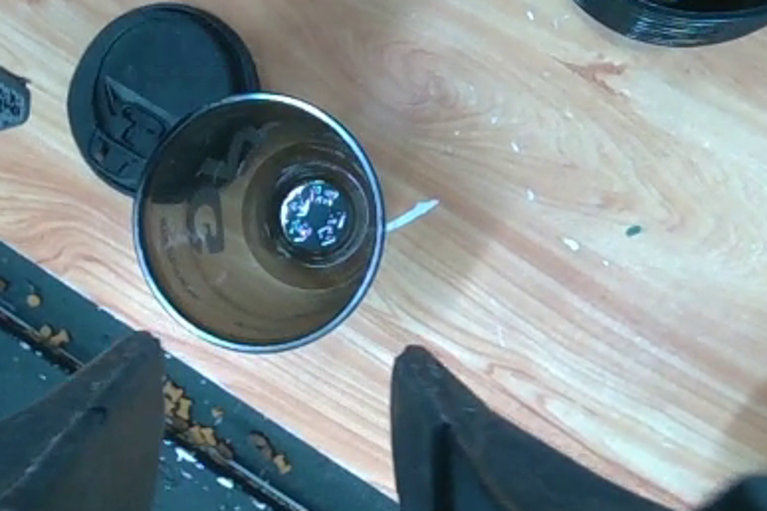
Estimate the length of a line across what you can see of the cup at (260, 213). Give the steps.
True size ≈ 9.2 cm
Edge pixels: (260, 94), (260, 351)
Size in pixels = 351 - 94 = 257 px
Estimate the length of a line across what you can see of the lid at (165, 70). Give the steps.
True size ≈ 8.6 cm
Edge pixels: (77, 144), (222, 24)
Size in pixels = √((222 - 77)² + (144 - 24)²) = 188 px
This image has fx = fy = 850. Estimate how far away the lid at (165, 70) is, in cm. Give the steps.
Distance = focal length · true size / size in pixels = 850 · 8.6 / 188 = 38.9 cm
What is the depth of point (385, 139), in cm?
37.0
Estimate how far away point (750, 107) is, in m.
0.335
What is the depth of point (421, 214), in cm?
36.9
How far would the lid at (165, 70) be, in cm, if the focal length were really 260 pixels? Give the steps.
Distance = focal length · true size / size in pixels = 260 · 8.6 / 188 = 11.9 cm
